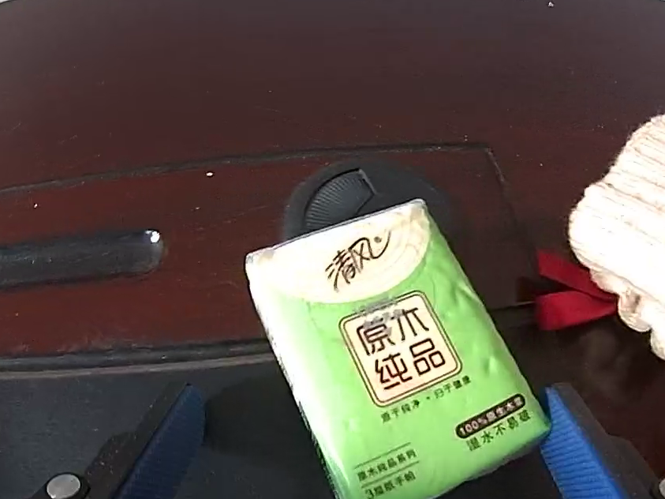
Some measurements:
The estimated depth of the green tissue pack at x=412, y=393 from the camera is 10.2 centimeters.
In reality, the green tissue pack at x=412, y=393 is 4.8 centimeters wide.
